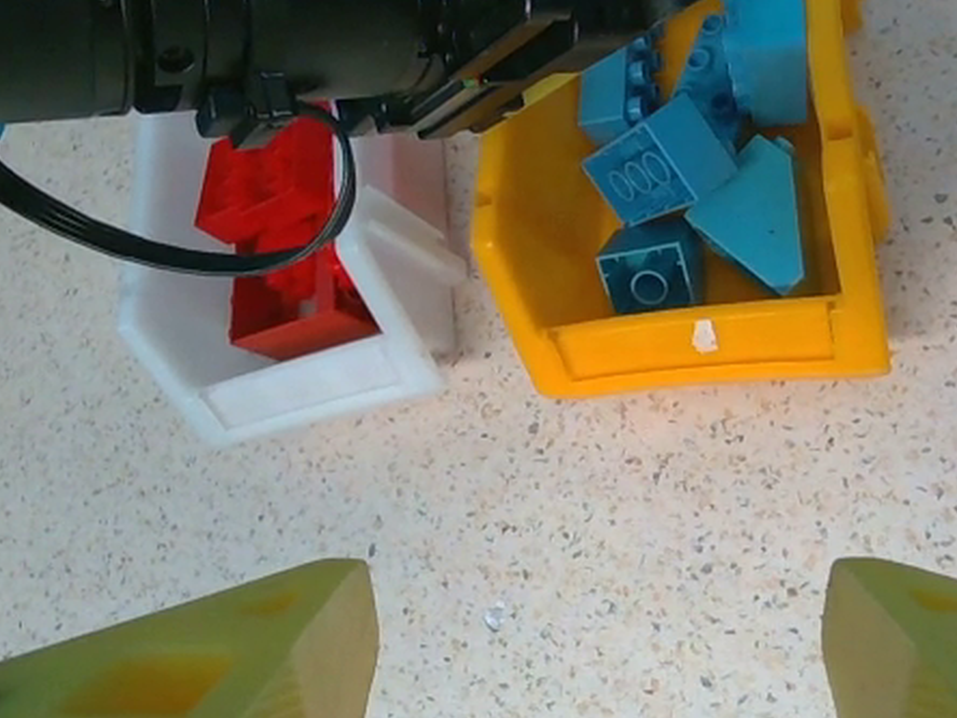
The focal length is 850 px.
With pixel columns counted from the left edge, is the blue brick at [671, 160]'s column minus the centre column positive or negative?
A. positive
B. negative
Answer: A
Which side of the image centre has room free of the blue brick at [671, 160], right or left?
A. left
B. right
Answer: A
